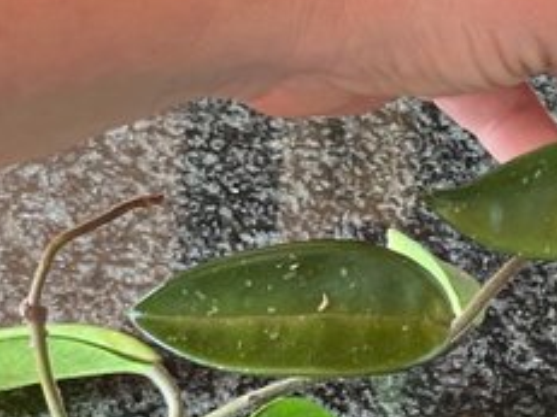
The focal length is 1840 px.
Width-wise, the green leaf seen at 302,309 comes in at 2.7 centimeters.
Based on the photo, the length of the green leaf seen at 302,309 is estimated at 6.7 centimeters.
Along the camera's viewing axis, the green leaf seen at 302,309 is 38.2 centimeters out.
